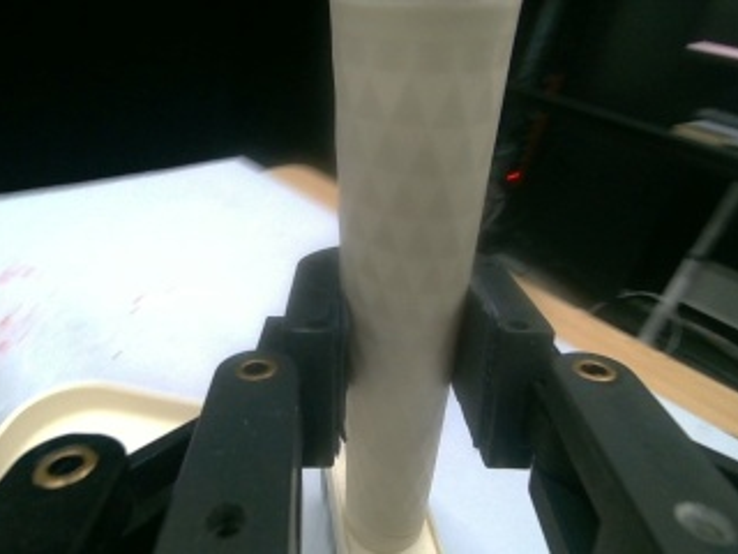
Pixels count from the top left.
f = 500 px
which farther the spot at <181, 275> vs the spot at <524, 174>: The spot at <524, 174>
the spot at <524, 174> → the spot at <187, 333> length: 187 centimeters
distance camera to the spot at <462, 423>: 30 centimeters
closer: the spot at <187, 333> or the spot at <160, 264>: The spot at <187, 333>
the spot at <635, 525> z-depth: 5 centimeters
